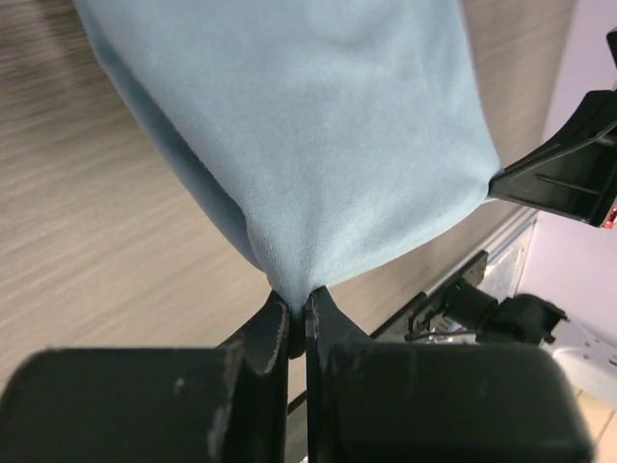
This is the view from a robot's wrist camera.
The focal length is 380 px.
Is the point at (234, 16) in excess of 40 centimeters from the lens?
No

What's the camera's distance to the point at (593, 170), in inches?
Approx. 11.3 inches

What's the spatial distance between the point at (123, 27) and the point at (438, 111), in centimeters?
Approx. 19.3 centimeters

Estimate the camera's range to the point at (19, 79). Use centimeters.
Approx. 16.5 centimeters

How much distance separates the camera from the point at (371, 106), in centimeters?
Approx. 22.4 centimeters

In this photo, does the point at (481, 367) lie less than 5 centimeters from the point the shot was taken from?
Yes

